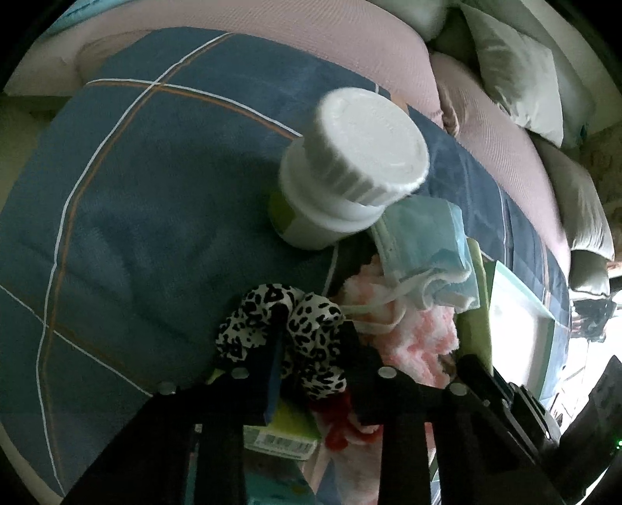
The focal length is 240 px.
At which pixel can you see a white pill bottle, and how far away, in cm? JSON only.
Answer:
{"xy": [342, 167], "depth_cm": 5.8}

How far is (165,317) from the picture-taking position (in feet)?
0.36

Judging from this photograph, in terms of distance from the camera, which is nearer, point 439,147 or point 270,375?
point 270,375

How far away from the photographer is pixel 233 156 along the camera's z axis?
0.13m

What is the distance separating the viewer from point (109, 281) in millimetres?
101

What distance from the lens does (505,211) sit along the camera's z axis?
24.2cm

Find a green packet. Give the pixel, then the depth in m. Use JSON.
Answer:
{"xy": [284, 431], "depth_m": 0.089}

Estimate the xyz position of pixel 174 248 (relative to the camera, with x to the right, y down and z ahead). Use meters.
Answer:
(-0.075, -0.010, 0.117)

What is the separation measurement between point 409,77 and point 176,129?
0.33 meters

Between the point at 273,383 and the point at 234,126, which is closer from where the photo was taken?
the point at 273,383

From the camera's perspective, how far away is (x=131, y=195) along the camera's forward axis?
109mm

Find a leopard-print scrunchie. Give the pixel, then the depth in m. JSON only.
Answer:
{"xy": [311, 330], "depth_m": 0.103}

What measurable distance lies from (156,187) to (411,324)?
0.16 meters

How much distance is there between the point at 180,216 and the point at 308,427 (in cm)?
13.2

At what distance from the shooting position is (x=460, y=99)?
1.012 feet

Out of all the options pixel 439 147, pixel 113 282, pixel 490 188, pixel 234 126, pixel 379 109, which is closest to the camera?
pixel 379 109

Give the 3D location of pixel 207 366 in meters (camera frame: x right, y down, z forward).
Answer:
(-0.056, 0.054, 0.114)

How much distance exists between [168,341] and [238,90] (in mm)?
182

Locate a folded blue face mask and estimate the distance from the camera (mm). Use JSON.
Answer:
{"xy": [428, 249], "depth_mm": 114}

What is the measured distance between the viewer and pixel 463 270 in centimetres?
10.2

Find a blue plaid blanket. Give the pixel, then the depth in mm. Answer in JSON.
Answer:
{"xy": [148, 202], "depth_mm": 113}

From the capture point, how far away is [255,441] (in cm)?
8.6
